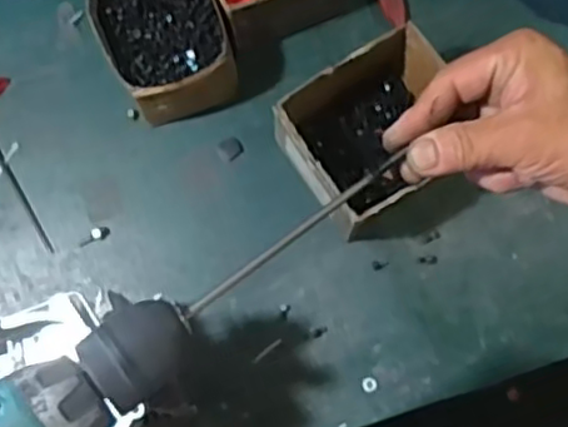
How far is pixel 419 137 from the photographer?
1.293 feet

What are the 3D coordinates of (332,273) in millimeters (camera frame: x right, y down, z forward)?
(47, 58, 731)

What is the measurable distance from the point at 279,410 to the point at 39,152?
0.35 meters

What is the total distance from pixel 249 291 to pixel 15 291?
22.7 centimetres

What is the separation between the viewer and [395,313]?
2.370ft

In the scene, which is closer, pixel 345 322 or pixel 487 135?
pixel 487 135

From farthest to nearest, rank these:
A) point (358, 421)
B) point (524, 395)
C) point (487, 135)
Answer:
point (524, 395) > point (358, 421) > point (487, 135)

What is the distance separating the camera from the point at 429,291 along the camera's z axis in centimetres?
72.7

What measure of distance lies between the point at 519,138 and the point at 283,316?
0.40m

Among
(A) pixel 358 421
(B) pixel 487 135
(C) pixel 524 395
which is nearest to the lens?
(B) pixel 487 135

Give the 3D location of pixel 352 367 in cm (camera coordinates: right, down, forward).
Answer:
(6.5, 14.6, 71.4)

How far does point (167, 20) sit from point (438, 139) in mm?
424

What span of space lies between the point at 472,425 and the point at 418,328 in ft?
2.53

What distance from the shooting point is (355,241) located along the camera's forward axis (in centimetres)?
73.2

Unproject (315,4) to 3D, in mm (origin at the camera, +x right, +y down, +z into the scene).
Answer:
(32, -210, 752)

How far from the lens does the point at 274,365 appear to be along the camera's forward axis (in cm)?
71.4

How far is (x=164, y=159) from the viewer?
2.486ft

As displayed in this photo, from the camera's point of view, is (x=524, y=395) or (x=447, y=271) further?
(x=524, y=395)

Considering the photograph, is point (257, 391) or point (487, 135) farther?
point (257, 391)

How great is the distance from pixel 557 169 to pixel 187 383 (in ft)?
1.45

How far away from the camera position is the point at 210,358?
71.6cm

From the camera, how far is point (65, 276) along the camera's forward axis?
0.74 meters

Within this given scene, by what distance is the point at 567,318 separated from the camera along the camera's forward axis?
72.1 cm
